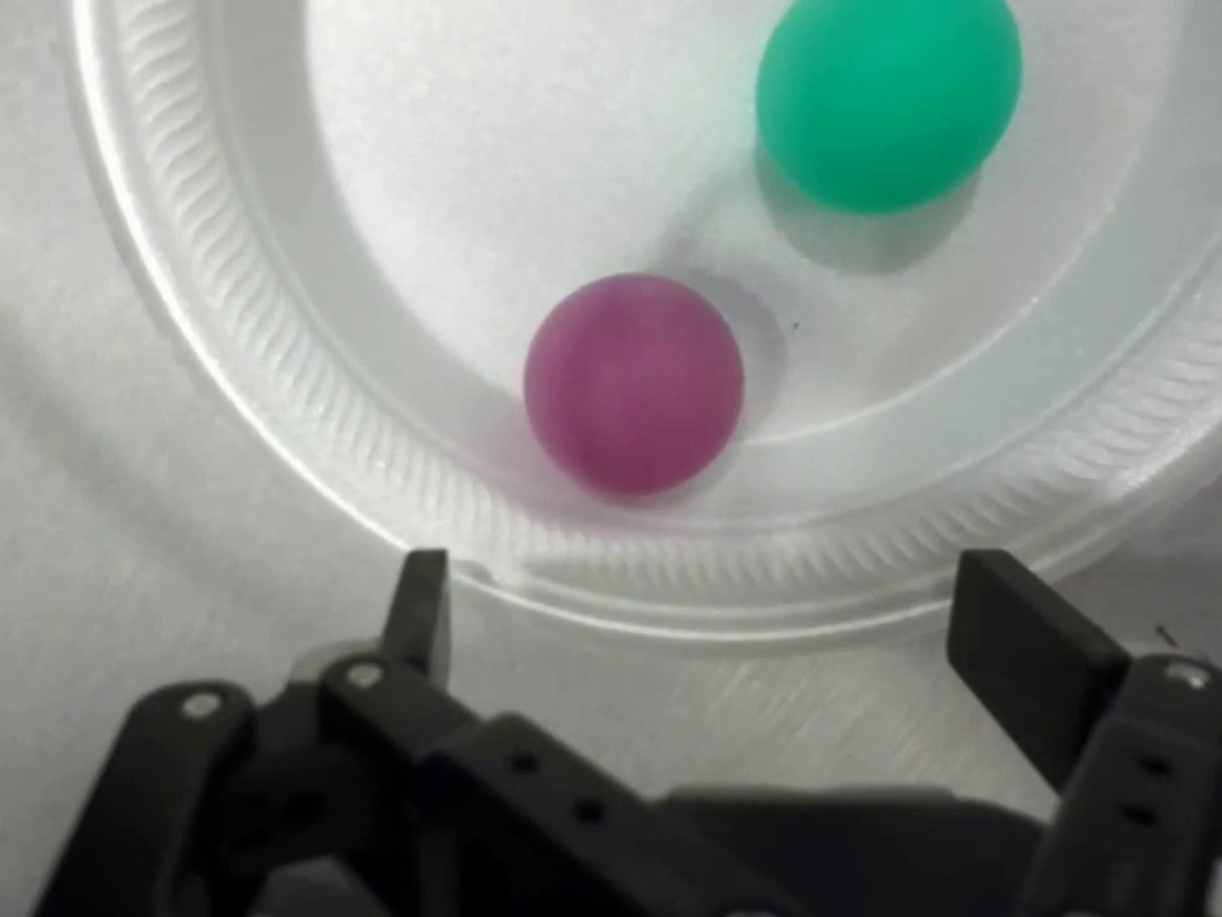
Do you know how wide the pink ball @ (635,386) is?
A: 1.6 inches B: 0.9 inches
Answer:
A
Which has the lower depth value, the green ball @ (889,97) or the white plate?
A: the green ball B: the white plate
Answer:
A
